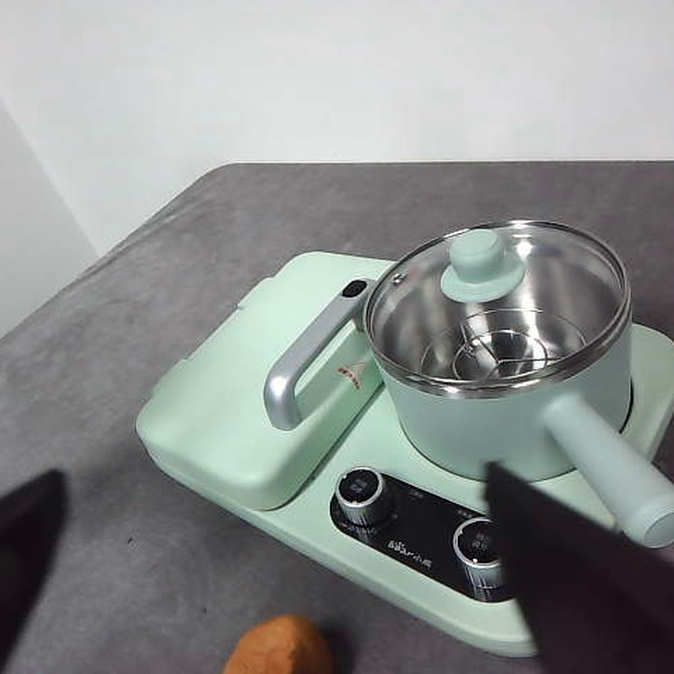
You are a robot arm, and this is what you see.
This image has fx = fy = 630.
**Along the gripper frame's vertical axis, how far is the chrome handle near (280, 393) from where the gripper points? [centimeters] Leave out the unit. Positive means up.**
-13

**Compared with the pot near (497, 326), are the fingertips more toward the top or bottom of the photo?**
bottom

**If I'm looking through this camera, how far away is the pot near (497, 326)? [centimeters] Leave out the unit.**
39

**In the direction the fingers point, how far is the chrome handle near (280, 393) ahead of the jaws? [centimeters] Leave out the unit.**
29

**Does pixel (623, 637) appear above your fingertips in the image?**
no

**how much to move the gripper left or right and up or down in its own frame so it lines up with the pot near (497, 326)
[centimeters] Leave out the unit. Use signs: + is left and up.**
(-14, -6)

